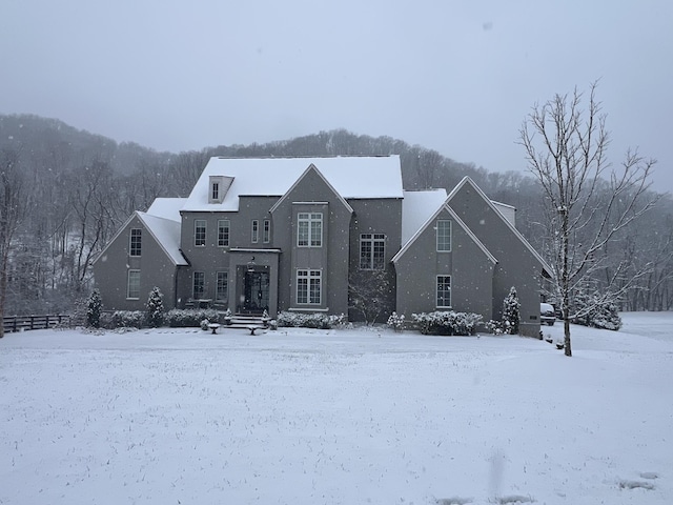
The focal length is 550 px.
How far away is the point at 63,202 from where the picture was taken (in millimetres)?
65250

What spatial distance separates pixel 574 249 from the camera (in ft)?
58.4

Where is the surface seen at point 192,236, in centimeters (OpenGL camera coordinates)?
(-856, 97, -3309)

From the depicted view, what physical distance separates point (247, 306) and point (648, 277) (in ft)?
201

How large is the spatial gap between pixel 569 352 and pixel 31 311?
121 ft

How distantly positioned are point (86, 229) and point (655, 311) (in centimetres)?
6780

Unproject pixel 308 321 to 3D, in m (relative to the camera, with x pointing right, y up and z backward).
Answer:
(-1.44, -3.56, -28.69)

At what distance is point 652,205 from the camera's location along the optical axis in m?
17.2

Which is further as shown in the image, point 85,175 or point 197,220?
point 85,175

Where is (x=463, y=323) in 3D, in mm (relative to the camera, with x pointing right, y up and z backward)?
(6159, -3450, -26969)

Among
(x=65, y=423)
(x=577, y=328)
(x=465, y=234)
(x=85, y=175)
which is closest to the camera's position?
(x=65, y=423)

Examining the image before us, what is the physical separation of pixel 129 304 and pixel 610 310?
3065 cm

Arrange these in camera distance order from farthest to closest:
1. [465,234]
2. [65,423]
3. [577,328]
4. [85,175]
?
[85,175] → [577,328] → [465,234] → [65,423]

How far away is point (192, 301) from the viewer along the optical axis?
32094 mm

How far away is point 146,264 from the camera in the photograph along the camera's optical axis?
31688 millimetres

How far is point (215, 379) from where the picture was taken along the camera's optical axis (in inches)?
540

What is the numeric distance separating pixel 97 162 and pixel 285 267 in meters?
41.2

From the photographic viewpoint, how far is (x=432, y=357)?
60.6 ft

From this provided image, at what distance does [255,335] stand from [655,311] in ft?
195

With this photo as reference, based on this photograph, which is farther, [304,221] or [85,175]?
[85,175]

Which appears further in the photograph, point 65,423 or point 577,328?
point 577,328

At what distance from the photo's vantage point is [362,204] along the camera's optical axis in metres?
31.5

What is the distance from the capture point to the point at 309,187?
3061 centimetres
